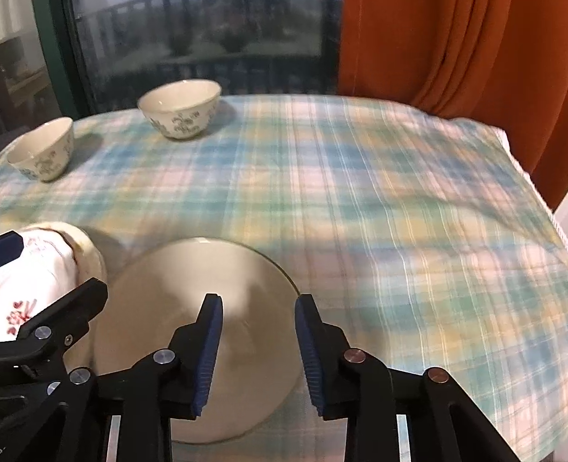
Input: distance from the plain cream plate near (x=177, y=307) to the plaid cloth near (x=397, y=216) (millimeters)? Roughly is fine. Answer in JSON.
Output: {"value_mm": 243}
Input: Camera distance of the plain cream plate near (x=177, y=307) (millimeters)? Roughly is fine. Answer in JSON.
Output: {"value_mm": 178}
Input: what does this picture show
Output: A robot gripper's view of a plaid-covered table with a cream dish, floral dishware and two cups, in front of a window and curtain.
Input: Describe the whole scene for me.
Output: A black gripper reaches in from the bottom and left over a table with a pastel plaid cloth. On the left there's a large plain cream dish next to white floral-patterned dishware, with two small floral cups further back. Behind the table are a dark glass pane and a rust-orange curtain.
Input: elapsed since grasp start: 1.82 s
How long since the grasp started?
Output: It's been 1.82 s since the grasp started.
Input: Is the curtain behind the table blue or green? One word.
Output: Orange
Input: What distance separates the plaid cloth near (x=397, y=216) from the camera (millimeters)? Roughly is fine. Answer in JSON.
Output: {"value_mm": 299}
